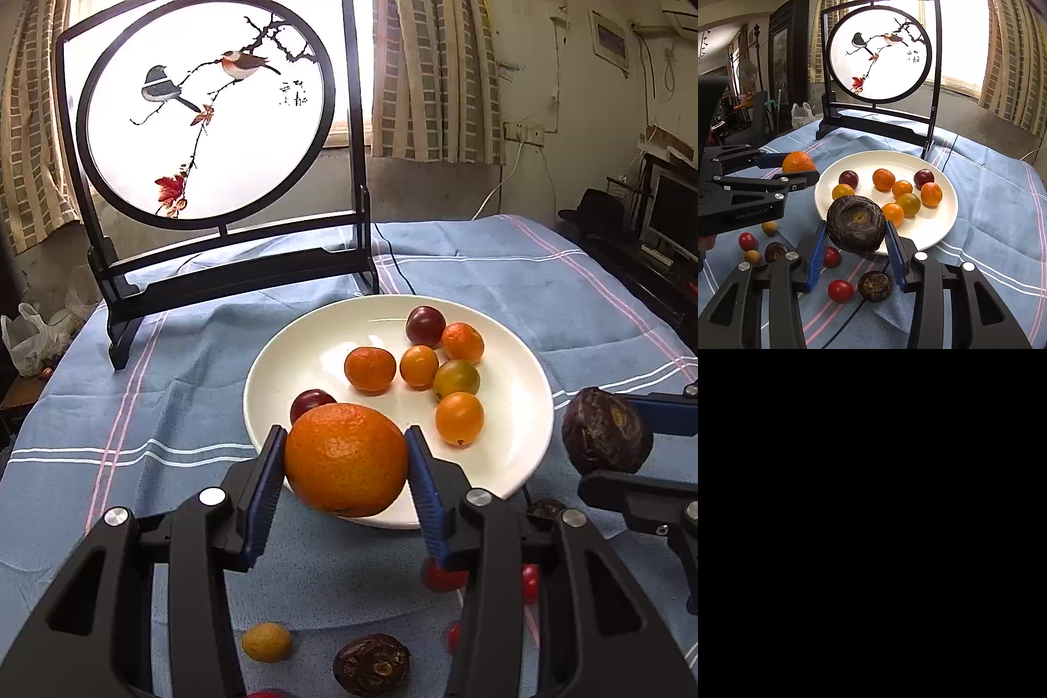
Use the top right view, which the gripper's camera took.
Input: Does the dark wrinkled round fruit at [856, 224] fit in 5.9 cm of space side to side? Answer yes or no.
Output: Yes
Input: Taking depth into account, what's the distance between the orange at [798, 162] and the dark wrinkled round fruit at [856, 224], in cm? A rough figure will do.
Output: 10 cm
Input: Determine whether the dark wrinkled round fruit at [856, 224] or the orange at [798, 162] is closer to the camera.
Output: The dark wrinkled round fruit
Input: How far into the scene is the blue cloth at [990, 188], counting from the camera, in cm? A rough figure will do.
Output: 31 cm
